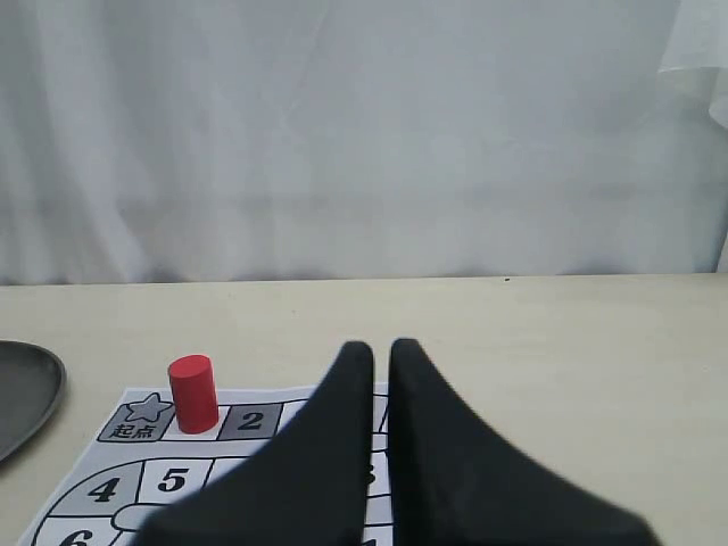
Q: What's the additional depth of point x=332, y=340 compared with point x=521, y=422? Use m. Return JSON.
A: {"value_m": 0.13}
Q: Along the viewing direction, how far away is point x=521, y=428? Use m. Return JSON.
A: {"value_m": 0.46}
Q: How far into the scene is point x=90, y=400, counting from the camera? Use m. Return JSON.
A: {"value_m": 0.51}
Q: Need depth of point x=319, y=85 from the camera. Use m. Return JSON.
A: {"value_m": 0.65}
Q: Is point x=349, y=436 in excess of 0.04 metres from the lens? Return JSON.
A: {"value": true}
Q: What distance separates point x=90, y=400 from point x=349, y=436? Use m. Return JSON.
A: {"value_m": 0.51}
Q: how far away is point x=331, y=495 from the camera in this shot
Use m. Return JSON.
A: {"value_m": 0.06}
